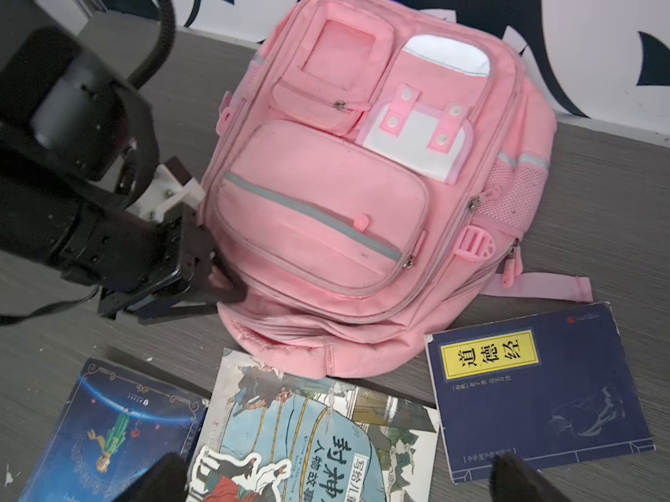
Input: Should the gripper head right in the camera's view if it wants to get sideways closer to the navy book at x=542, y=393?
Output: yes
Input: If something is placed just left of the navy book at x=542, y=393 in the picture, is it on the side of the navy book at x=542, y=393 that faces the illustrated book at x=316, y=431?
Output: yes
